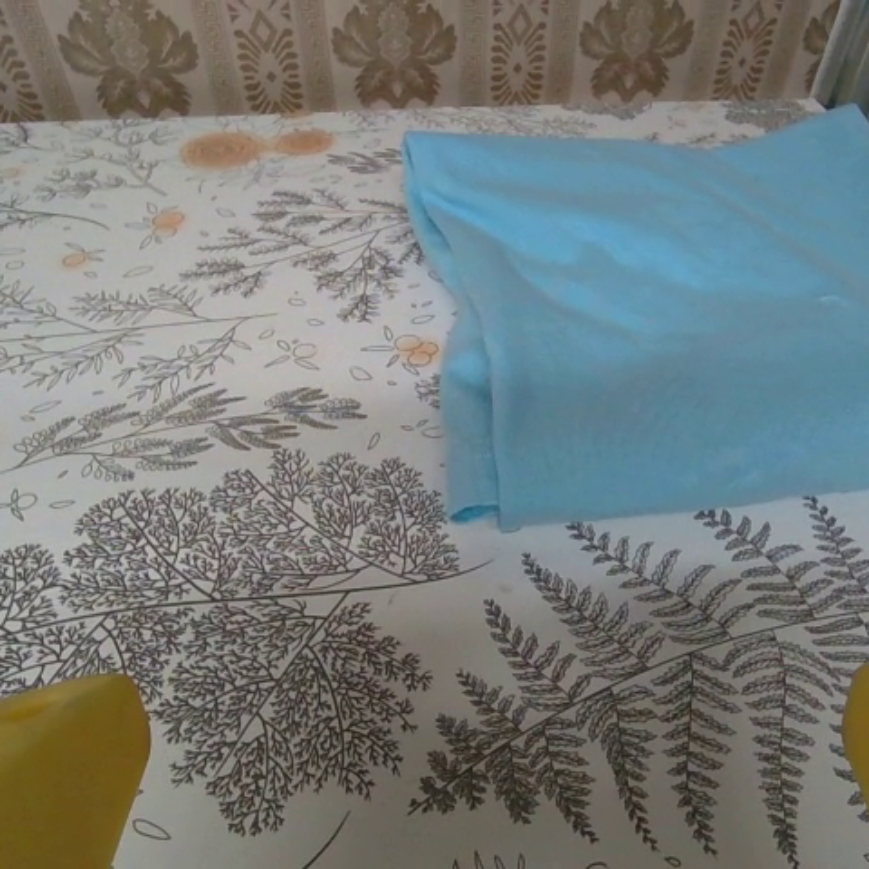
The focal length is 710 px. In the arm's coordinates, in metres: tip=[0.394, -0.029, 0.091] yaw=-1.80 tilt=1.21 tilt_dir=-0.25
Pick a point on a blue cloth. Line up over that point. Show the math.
Blue cloth: at (763, 317)
Where the gripper would land: (487, 856)
Offset right in the picture ≈ 0.095 m
Offset up in the picture ≈ 0.153 m
Picture right, in the arm's axes = (cos(yaw), sin(yaw)) = (cos(-1.80), sin(-1.80)) = (-0.227, -0.974)
Picture up, in the arm's axes = (-sin(yaw), cos(yaw)) = (0.974, -0.227)
Move = offset right × picture right + offset up × picture up = 0.095 × (-0.227, -0.974) + 0.153 × (0.974, -0.227) = (0.127, -0.127) m
Goal = tip + move = (0.394, -0.029) + (0.127, -0.127) = (0.521, -0.156) m
Distance to move = √(0.127² + (-0.127)²) = 0.180 m
Lined up before moving (within 0.02 m)? 0.180 ≥ 0.02, so no
